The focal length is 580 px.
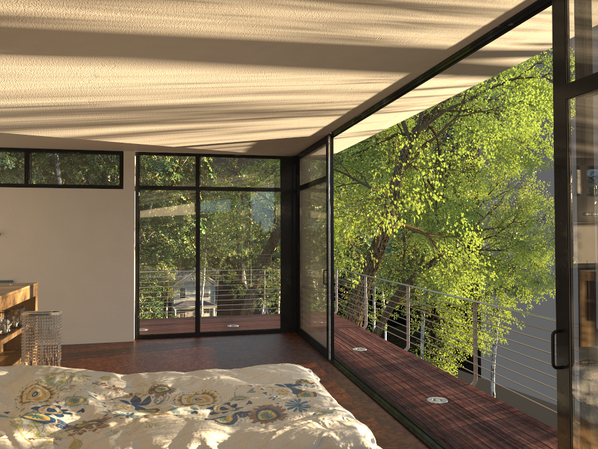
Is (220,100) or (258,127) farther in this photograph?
(258,127)

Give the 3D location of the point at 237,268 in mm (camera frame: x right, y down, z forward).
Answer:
(-838, 605, 8130)

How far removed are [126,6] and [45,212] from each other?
6120 millimetres

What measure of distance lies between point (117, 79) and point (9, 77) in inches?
19.1

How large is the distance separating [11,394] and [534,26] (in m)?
3.26

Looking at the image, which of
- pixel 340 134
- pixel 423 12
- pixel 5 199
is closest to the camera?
pixel 423 12

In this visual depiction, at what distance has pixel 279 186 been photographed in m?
8.26

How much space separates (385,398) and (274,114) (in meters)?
2.52

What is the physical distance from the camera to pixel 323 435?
2.33 metres

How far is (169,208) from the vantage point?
796 centimetres

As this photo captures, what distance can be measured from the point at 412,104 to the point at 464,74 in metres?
1.10

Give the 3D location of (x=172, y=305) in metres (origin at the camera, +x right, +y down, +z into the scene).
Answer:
(-1.69, 1.08, 7.95)

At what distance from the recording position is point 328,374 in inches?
229

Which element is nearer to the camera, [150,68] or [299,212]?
[150,68]

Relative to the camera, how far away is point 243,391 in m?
3.06

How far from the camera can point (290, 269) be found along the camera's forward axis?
8.27 metres

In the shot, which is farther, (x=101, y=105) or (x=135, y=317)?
(x=135, y=317)

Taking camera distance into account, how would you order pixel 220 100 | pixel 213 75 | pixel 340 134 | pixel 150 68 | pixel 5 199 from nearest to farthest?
pixel 150 68 → pixel 213 75 → pixel 220 100 → pixel 340 134 → pixel 5 199

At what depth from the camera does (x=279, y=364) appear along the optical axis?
3.61 m

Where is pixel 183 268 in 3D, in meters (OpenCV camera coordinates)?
(-1.56, 0.59, 7.99)

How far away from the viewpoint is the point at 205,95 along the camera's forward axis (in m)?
3.61

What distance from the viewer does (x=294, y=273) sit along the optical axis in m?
8.28

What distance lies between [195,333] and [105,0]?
6478mm
